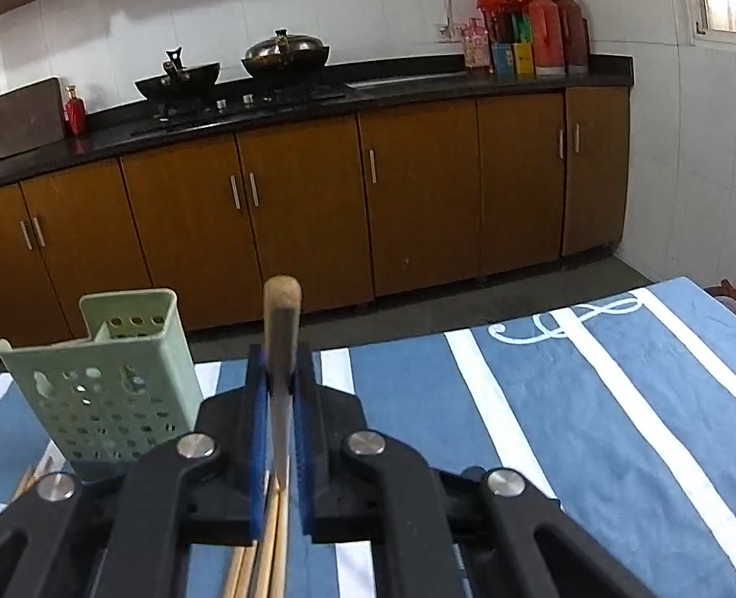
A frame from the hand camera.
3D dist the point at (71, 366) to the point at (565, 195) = 6 feet
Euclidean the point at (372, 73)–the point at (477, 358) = 6 feet
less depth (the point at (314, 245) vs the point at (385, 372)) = the point at (385, 372)
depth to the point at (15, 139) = 5 feet
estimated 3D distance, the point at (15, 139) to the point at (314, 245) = 5 feet
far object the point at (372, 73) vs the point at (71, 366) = the point at (372, 73)
